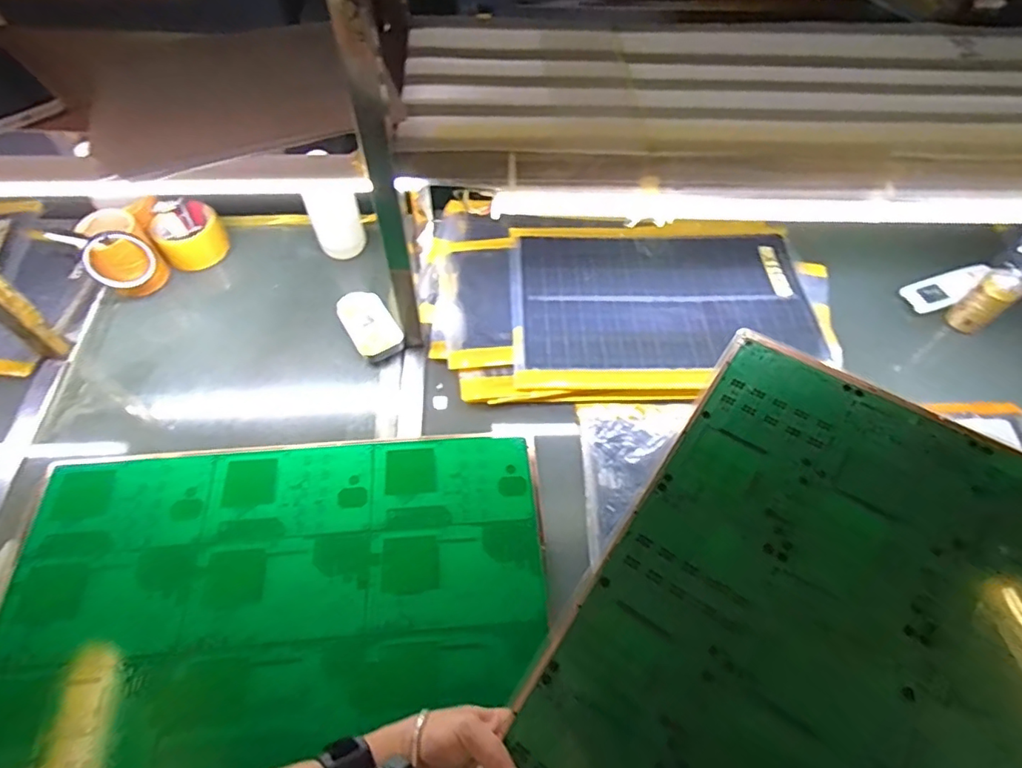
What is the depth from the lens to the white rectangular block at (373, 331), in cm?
81.8
